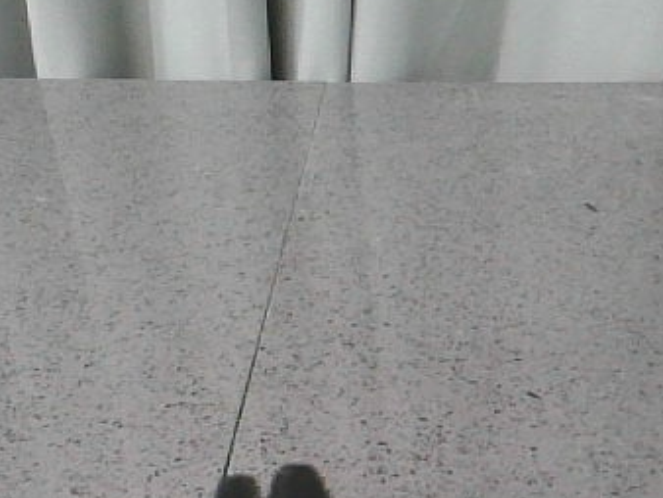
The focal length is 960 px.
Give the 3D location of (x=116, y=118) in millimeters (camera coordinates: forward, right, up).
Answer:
(677, -152, 92)

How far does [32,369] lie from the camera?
43.2 centimetres

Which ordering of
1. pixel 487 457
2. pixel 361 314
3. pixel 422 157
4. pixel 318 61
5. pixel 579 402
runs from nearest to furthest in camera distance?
pixel 487 457 → pixel 579 402 → pixel 361 314 → pixel 422 157 → pixel 318 61

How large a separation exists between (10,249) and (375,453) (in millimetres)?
252

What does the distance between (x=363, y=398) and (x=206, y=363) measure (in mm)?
75

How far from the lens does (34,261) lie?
512 mm

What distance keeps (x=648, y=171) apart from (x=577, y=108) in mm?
98

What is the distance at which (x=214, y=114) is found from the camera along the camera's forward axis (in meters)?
0.681

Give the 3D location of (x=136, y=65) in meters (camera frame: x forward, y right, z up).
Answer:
(0.765, -0.155, 0.146)

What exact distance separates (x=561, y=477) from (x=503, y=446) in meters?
0.026

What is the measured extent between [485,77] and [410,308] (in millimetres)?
335

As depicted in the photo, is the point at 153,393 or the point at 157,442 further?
the point at 153,393

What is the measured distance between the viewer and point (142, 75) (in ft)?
2.517

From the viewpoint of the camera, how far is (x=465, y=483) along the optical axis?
1.220ft

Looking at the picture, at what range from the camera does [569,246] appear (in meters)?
0.521

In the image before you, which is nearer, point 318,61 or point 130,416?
point 130,416

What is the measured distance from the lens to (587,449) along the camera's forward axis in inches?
15.26

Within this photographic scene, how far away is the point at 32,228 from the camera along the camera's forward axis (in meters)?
0.544

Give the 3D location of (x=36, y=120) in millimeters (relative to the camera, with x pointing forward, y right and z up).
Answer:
(676, -209, 91)

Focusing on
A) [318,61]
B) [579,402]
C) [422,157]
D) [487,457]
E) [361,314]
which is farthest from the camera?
[318,61]

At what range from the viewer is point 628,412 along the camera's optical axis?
40.6 centimetres

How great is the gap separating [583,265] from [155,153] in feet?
0.920

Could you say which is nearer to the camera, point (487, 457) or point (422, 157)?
point (487, 457)
